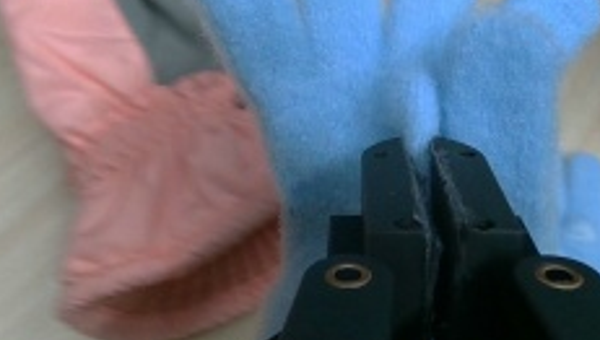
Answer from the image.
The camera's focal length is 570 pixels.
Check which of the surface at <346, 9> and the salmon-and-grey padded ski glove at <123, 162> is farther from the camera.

Checking the surface at <346, 9> against the salmon-and-grey padded ski glove at <123, 162>, the farther from the camera turns out to be the salmon-and-grey padded ski glove at <123, 162>.

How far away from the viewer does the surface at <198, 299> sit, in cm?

The surface at <198, 299> lies at roughly 18.5cm from the camera.

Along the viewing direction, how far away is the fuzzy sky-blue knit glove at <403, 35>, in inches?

The fuzzy sky-blue knit glove at <403, 35> sits 4.8in from the camera.

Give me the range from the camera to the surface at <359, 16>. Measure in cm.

The camera is separated from the surface at <359, 16> by 12.2cm.

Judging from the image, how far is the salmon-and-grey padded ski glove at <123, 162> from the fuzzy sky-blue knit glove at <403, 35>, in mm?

The distance from the salmon-and-grey padded ski glove at <123, 162> to the fuzzy sky-blue knit glove at <403, 35> is 97mm.

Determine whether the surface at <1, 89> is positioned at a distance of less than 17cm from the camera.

no

